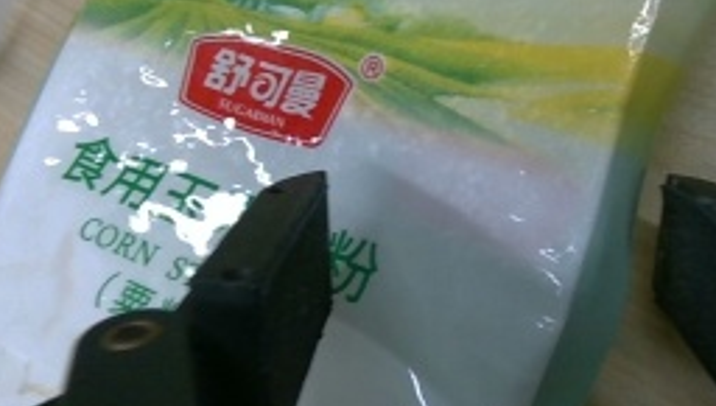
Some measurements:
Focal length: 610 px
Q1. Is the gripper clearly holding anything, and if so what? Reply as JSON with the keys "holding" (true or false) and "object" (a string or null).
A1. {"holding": false, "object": null}

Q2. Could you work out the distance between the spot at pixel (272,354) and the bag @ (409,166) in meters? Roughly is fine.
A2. Approx. 0.05m

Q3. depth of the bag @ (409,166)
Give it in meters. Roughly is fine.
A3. Approx. 0.10m

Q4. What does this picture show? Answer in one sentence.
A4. A shiny plastic package with a red logo and green Chinese and English lettering lies on a light wood-toned surface, with the dark jaws of a gripper in front of it.

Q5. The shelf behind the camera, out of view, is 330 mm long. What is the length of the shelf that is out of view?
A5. 330 mm

